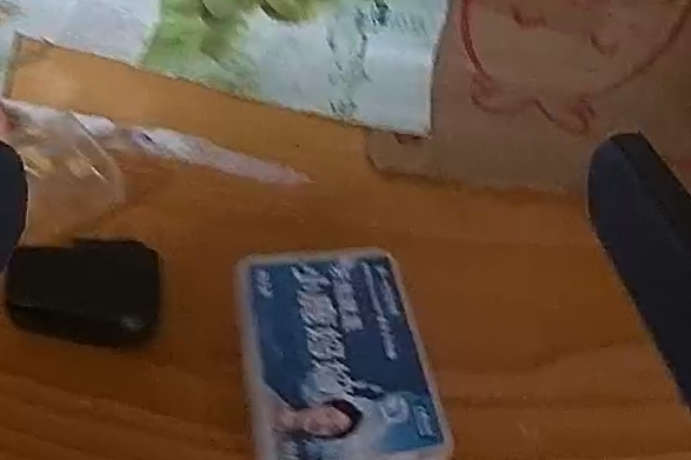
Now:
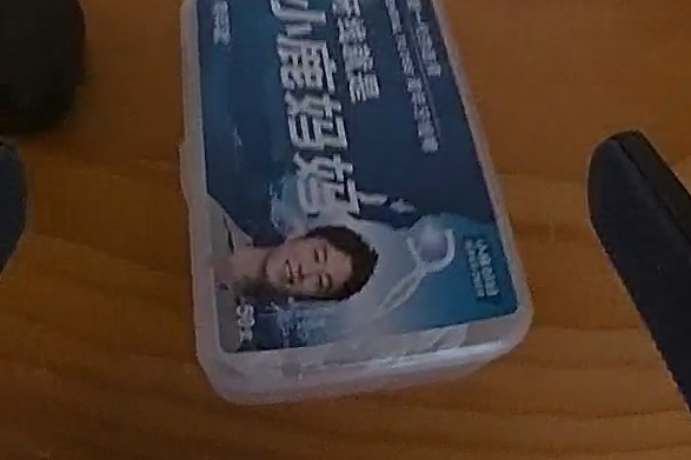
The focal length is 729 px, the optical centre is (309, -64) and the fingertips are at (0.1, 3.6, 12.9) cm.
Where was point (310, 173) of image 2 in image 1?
[323, 371]
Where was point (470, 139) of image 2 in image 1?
[415, 351]
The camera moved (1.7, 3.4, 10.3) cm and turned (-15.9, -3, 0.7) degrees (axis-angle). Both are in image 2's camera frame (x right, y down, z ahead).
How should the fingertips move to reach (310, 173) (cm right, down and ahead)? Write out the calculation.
In image 1: (323, 371)
Lens distortion: noticeable, but triangulation still works here
Corrected for the turn = (323, 371) rotated by (15.9, 3, -0.7) degrees = (361, 131)
Shift in x = 361 − 310 = 51 px
Pixels from centre = 361 − 309 = 52 px
Depth = (focal length × move right − pixels from centre × move ahead) / shift = (729 × 1.7 − 52 × 10.3) / 51 = (1239.3 − 535.6) / 51 = 703.7 / 51 = 13.8 cm
Right of the camera ≈ 0.0 cm
Down from the camera ≈ 4.7 cm
From the fingertips = (right, down, depth) − fingertips = (0.0, 4.7, 13.8) − (0.1, 3.6, 12.9) = (-0.1, 1.1, 0.9) cm
Between the fingers? maybe
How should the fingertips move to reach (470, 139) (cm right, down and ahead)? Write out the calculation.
In image 1: (415, 351)
Lens distortion: too large to triangulate
Depth ≈ 13.6 cm
Right of the camera ≈ 3.1 cm
Down from the camera ≈ 4.0 cm
From the fingertips = (right, down, depth) − fingertips = (3.1, 4.0, 13.6) − (0.1, 3.6, 12.9) = (3.0, 0.4, 0.7) cm
Between the fingers? maybe
